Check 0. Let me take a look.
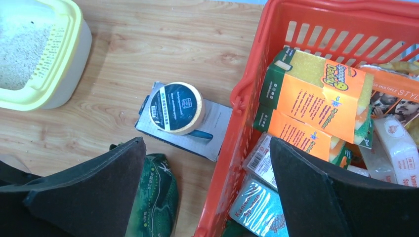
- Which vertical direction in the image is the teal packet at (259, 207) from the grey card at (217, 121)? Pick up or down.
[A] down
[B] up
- [A]
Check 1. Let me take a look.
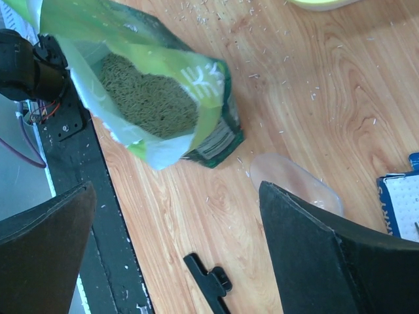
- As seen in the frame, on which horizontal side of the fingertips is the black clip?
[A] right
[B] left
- [A]
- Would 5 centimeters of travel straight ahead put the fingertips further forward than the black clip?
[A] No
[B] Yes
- [B]
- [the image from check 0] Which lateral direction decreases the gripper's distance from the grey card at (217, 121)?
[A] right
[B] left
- [A]
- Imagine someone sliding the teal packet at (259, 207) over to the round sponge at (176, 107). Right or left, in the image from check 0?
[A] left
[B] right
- [A]
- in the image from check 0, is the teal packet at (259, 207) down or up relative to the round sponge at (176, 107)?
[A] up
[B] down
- [B]
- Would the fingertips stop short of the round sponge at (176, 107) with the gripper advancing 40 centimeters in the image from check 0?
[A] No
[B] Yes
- [A]
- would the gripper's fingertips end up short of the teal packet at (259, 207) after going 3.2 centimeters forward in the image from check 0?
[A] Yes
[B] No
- [B]
